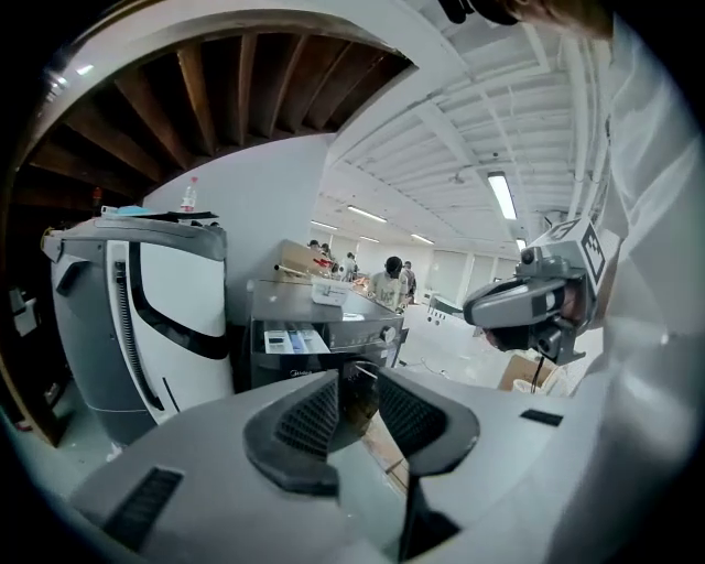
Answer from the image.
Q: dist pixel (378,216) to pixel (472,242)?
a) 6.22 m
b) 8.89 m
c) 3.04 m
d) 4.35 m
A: c
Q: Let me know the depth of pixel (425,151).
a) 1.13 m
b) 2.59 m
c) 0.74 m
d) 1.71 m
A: d
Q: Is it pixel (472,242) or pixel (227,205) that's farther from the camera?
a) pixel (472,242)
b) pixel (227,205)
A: a
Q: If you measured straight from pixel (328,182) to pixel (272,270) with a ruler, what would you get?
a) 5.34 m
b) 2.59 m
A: b
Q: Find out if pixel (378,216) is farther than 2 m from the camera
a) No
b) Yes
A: b
